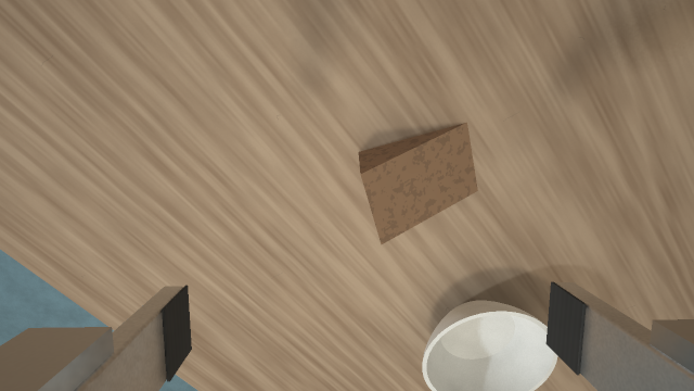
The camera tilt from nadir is 26°.
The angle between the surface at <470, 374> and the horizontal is 56°.
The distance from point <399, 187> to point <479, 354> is 15.1 centimeters.
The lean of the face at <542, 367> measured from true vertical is 21°.
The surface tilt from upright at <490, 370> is 34°.
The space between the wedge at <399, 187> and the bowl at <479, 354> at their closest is 6.4 centimeters.
